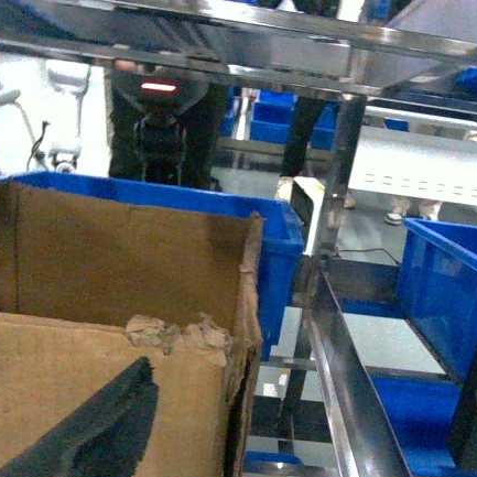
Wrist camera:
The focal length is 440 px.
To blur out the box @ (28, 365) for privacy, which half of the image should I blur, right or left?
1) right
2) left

2) left

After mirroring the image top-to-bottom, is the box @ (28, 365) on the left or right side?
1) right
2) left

2) left

